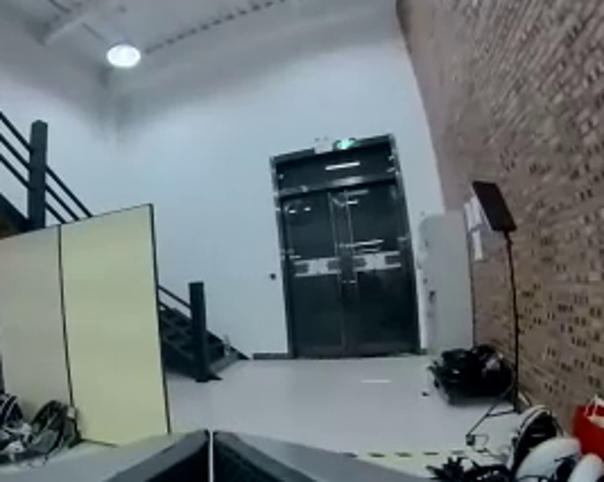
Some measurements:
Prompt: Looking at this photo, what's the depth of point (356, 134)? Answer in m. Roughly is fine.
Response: ~5.42 metres.

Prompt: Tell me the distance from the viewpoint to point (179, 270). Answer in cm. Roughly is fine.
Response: ~557 centimetres.

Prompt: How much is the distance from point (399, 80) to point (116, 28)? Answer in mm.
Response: ~4943 millimetres.

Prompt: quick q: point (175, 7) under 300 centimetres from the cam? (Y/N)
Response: N.

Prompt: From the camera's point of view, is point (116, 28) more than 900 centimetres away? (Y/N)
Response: N.

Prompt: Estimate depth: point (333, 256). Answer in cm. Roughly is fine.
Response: ~539 centimetres.

